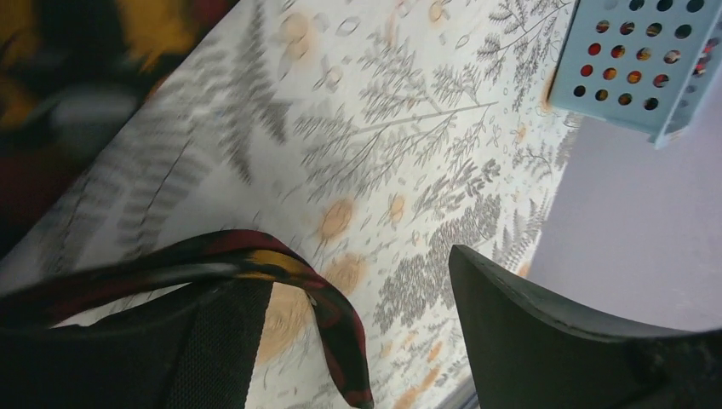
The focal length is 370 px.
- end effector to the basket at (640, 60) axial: 15.5 cm.
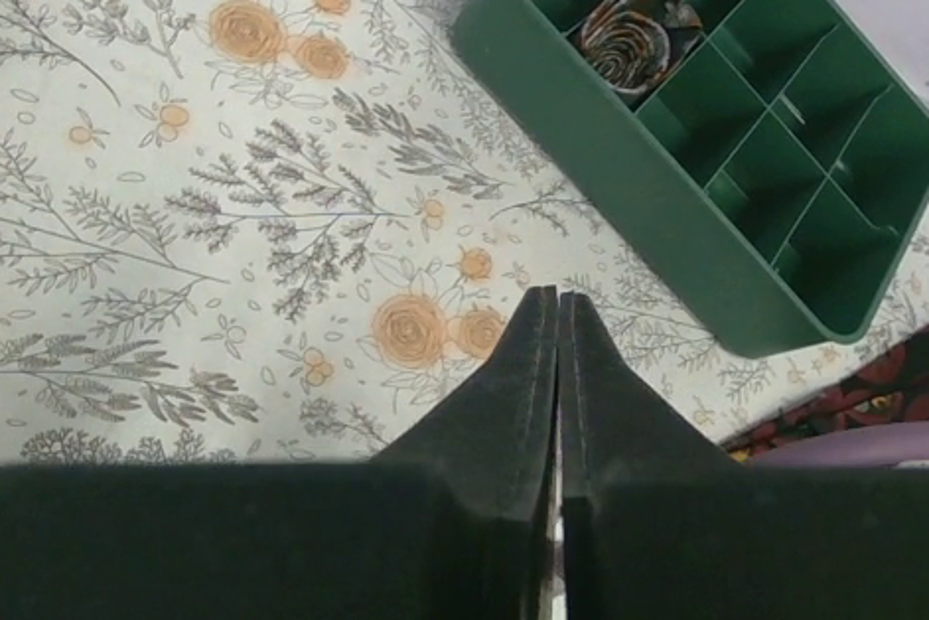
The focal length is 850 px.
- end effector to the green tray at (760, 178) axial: 30.2 cm.
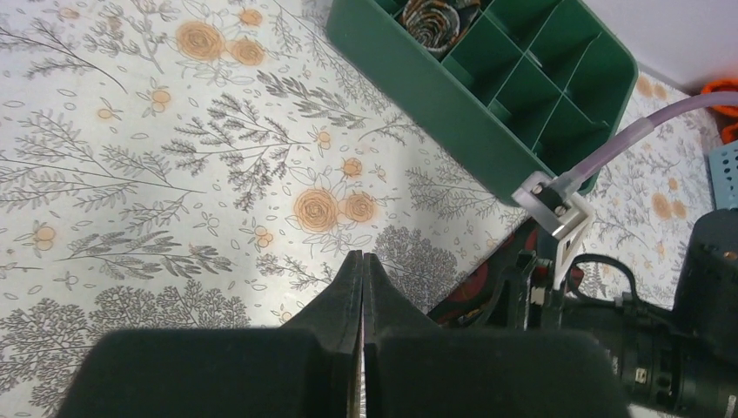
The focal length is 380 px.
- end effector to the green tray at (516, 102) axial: 28.5 cm.
